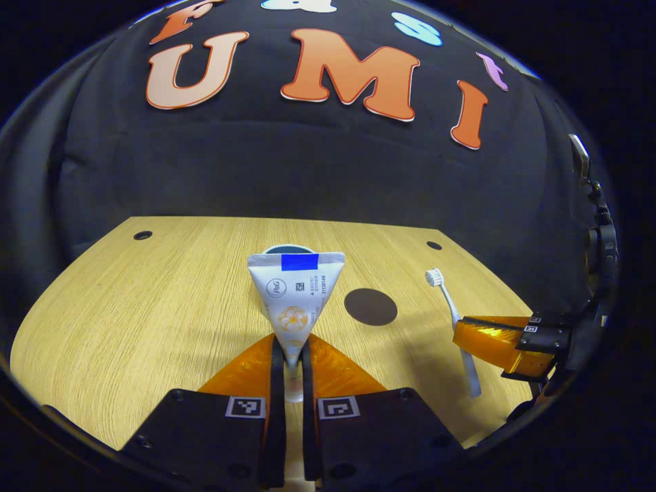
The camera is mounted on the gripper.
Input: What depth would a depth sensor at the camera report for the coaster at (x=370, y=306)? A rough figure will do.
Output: approx. 35 cm
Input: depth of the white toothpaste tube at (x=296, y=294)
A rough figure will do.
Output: approx. 11 cm
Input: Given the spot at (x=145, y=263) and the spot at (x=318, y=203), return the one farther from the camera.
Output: the spot at (x=318, y=203)
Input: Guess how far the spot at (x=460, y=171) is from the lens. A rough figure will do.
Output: approx. 63 cm
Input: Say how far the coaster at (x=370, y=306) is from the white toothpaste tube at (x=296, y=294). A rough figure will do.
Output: approx. 27 cm
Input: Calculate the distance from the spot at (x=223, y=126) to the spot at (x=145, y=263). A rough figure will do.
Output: approx. 43 cm
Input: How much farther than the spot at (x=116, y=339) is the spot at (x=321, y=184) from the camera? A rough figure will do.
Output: approx. 43 cm
